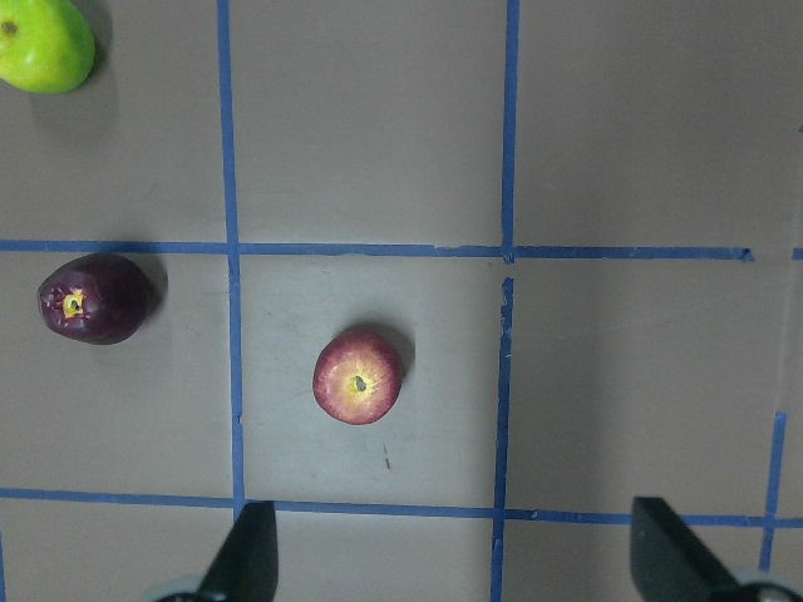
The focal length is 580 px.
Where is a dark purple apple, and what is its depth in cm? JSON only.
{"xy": [94, 297], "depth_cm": 44.4}
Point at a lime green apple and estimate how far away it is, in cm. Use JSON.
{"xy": [44, 44], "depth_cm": 43.0}
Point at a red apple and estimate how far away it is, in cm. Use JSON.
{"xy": [358, 376], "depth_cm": 46.2}
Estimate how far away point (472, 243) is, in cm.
49.9
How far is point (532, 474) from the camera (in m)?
0.528
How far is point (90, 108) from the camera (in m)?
0.499
